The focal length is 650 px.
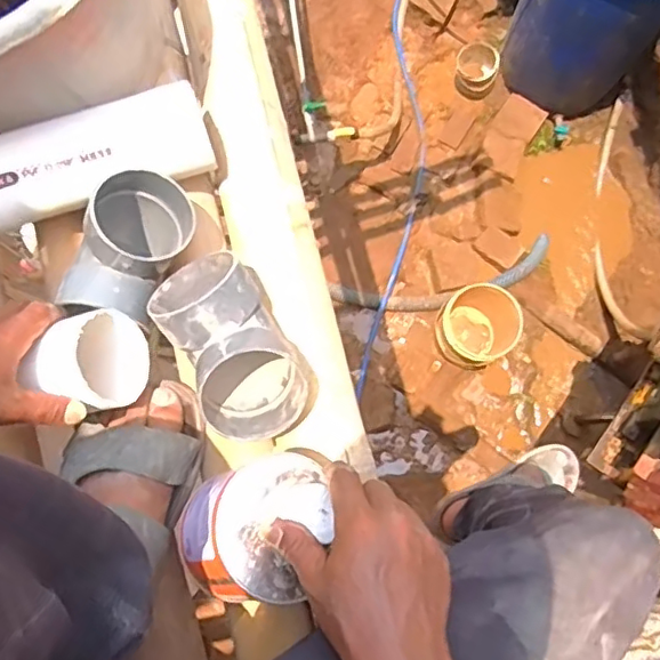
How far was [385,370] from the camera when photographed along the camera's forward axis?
2.966 meters

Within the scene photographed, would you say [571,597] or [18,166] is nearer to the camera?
[571,597]

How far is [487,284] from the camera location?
288.2 cm

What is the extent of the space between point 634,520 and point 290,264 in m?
0.357

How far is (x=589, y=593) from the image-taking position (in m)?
0.461

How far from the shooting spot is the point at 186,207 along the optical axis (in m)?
0.543

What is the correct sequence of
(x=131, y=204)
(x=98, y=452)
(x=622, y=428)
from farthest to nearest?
(x=622, y=428), (x=131, y=204), (x=98, y=452)

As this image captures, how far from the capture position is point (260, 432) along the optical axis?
20.02 inches

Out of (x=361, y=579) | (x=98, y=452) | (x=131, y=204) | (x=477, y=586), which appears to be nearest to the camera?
(x=361, y=579)

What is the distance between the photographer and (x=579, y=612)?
1.473 feet

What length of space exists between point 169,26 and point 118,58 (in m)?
0.141

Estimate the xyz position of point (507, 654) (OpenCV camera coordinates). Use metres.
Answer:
(0.112, 0.205, 0.413)

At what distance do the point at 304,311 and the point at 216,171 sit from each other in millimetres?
158

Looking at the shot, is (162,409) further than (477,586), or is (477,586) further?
(162,409)

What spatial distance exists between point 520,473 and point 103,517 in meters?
0.767

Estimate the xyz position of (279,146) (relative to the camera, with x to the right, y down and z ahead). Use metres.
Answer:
(-0.047, -0.169, 0.601)

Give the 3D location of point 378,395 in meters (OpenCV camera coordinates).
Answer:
(0.220, 0.298, 2.969)

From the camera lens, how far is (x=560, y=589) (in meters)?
0.454

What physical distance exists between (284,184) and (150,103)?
13.3cm

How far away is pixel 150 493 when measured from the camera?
503mm

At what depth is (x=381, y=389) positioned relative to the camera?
296.8 centimetres

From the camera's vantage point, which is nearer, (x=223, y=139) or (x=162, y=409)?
(x=162, y=409)

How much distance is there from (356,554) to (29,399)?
251 millimetres
